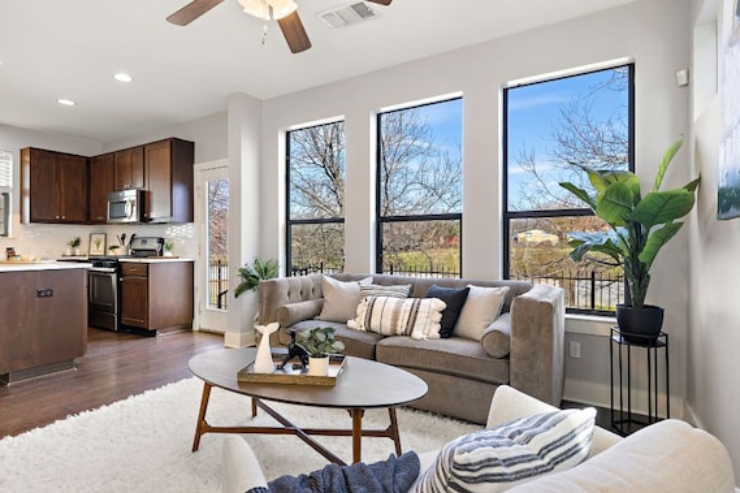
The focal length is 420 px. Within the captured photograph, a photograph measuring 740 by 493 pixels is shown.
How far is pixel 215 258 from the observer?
5.51 metres

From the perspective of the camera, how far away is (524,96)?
3581 mm

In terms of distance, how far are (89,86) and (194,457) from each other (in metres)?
4.18

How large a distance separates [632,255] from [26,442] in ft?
12.0

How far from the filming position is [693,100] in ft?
8.95

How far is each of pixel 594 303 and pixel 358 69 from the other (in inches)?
118

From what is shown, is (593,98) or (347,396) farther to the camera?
(593,98)

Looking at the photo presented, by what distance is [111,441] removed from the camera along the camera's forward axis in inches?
92.6

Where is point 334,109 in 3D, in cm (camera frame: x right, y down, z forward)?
(-38, -146, 448)

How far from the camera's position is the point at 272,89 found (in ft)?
15.3

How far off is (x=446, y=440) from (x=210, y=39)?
353cm

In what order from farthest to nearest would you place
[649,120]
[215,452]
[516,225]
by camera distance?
1. [516,225]
2. [649,120]
3. [215,452]

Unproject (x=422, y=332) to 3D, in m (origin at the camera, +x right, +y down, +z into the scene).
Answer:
(0.36, 0.61, 2.99)

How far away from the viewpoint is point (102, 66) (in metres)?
3.96

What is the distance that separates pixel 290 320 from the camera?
344 cm

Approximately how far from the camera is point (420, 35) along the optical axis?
138 inches

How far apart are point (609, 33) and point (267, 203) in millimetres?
3654

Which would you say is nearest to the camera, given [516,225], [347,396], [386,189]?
[347,396]

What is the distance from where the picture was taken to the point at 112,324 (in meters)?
5.45

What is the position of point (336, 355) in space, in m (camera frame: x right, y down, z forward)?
(-0.19, 0.61, 2.34)

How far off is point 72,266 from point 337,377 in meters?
2.98

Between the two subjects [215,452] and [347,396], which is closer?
[347,396]
